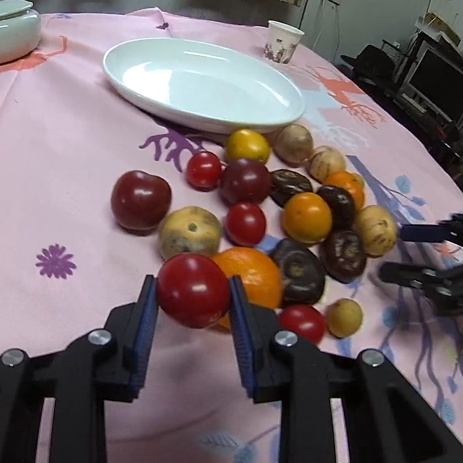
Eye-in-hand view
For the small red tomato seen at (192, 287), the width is 3 centimeters.
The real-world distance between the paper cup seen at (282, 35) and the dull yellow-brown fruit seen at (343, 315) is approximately 49 centimeters.
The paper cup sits 46 centimeters from the camera.
